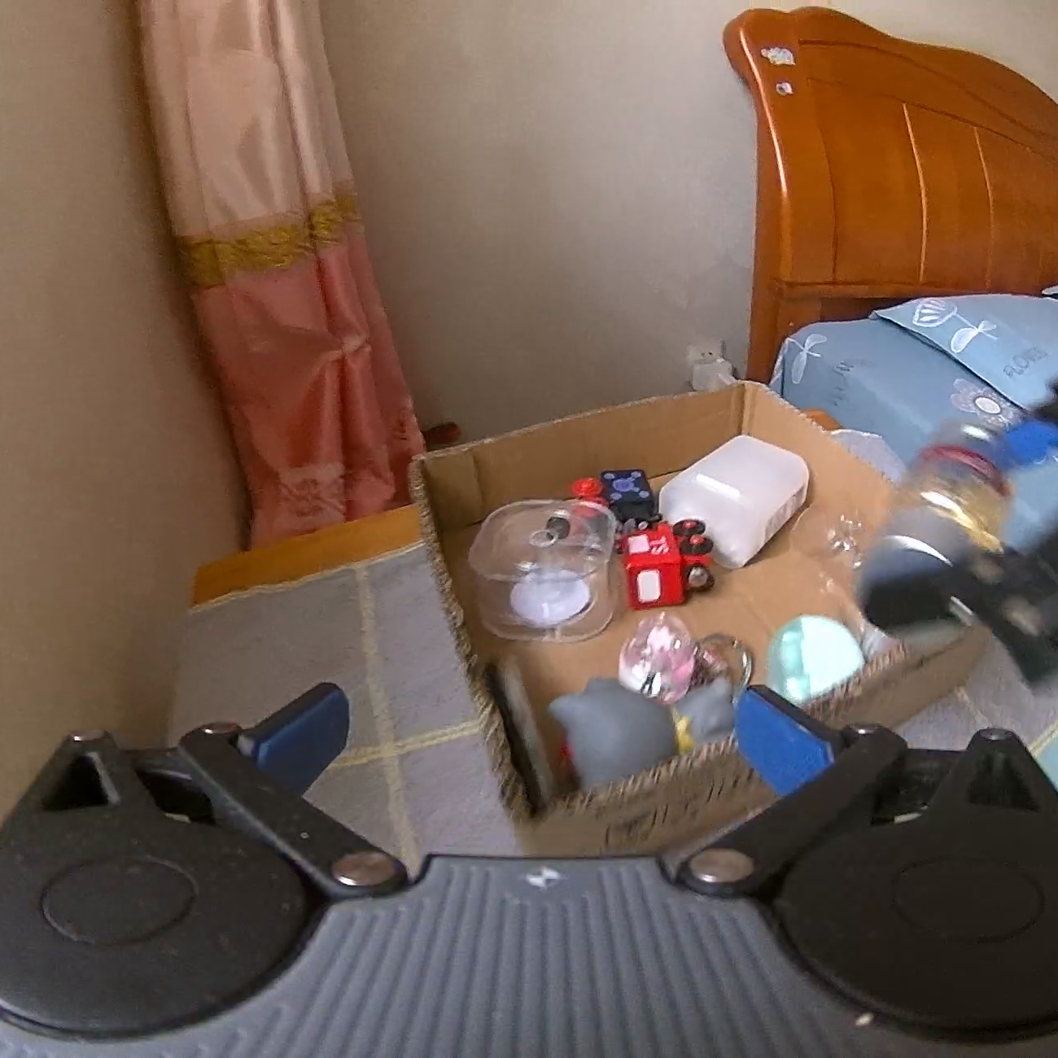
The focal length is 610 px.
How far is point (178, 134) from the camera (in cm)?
44.0
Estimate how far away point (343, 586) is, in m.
0.382
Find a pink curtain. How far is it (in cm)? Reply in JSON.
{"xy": [281, 326], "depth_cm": 63.0}
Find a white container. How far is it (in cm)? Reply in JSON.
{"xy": [737, 497], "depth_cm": 33.6}
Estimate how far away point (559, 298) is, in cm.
104.6
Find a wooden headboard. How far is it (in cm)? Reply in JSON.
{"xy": [933, 188], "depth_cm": 88.1}
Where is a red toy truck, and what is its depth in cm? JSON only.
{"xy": [660, 566], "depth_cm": 31.3}
